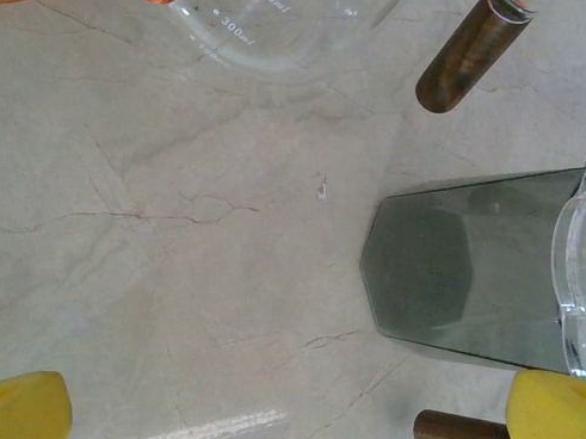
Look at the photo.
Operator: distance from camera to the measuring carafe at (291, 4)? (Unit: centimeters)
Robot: 22.2
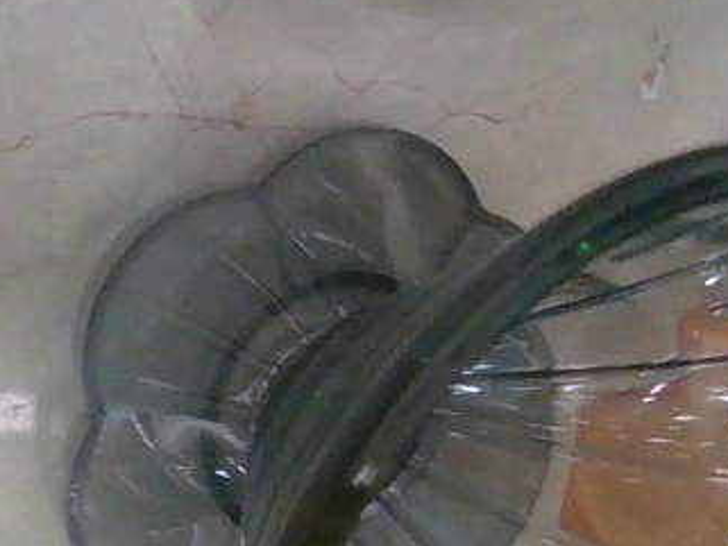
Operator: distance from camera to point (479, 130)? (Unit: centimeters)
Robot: 16.7
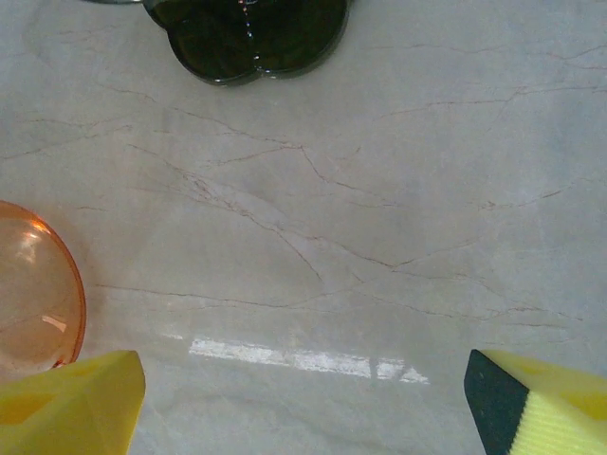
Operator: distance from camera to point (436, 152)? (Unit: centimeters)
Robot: 14.6
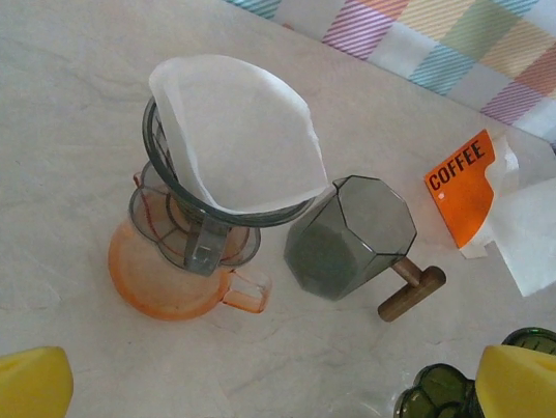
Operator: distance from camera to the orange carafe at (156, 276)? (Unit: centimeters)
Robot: 33.4
